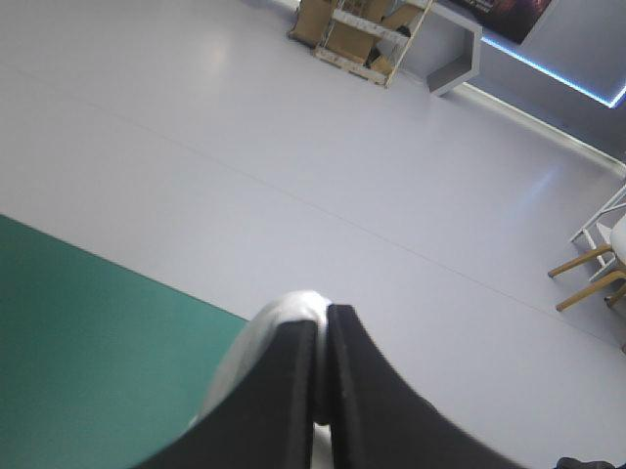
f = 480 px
Operator: What is the distance between the camera and the surface at (100, 354)? Reply in plain English.
Robot: The distance between the lens and the surface at (100, 354) is 0.629 m.
Operator: How far away from the viewer does the surface at (169, 314) sit? Reply in plain English.
Robot: The surface at (169, 314) lies at roughly 0.722 m from the camera.
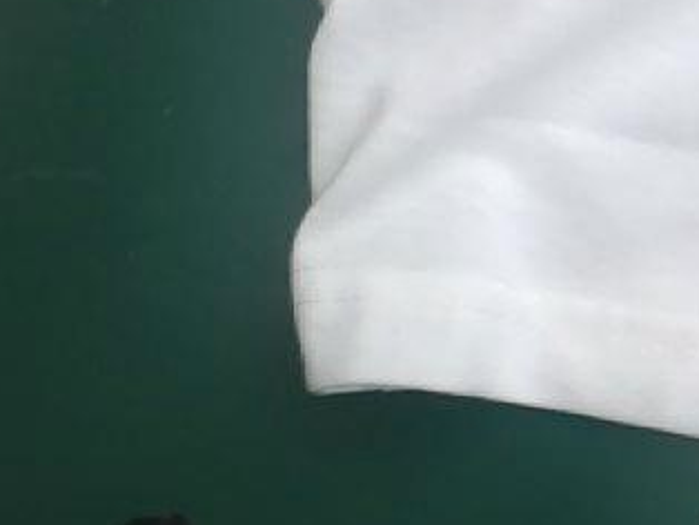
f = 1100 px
Operator: What is the distance between the camera and the T-shirt near (651, 136)? Reply in plain English.
Robot: The distance between the lens and the T-shirt near (651, 136) is 0.196 m.
Operator: How far away from the viewer does the surface at (435, 368) sit? Reply in plain English.
Robot: The surface at (435, 368) lies at roughly 0.199 m from the camera.
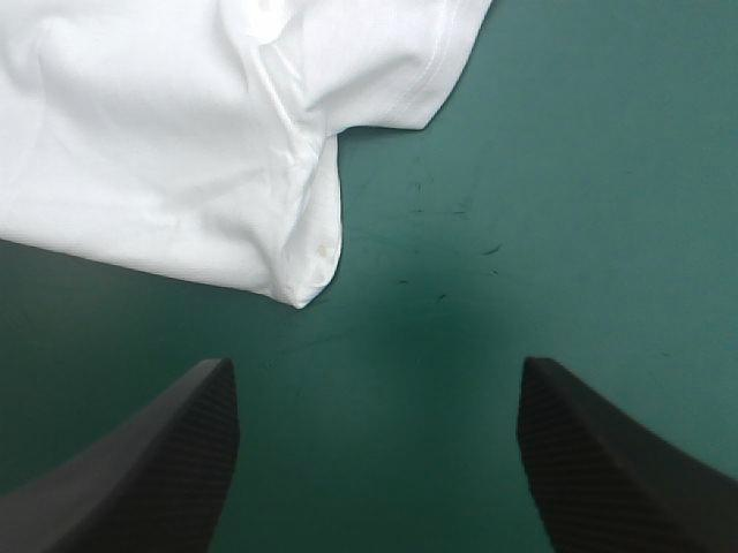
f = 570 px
Operator: What is the distance between the camera and the T-shirt near (174, 138)? Reply in plain English.
Robot: The distance between the lens and the T-shirt near (174, 138) is 0.265 m.
Operator: How far away from the viewer does the surface at (128, 476) sit? Reply in plain English.
Robot: The surface at (128, 476) lies at roughly 0.076 m from the camera.
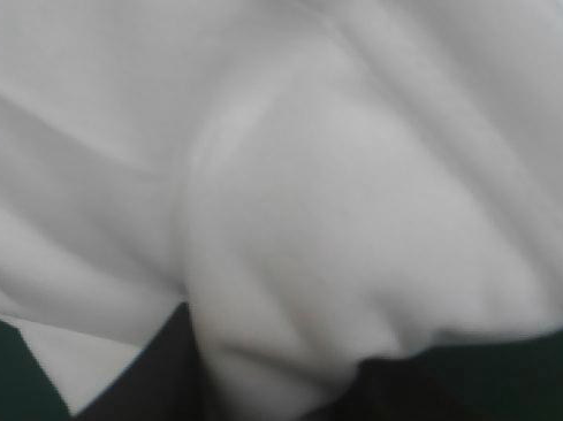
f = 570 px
Operator: What is the distance between the camera and the surface at (404, 383)? Reply in plain English.
Robot: The distance between the lens and the surface at (404, 383) is 0.087 m.
Operator: How far away from the viewer does the surface at (494, 229) sit? Reply in plain English.
Robot: The surface at (494, 229) lies at roughly 0.109 m from the camera.
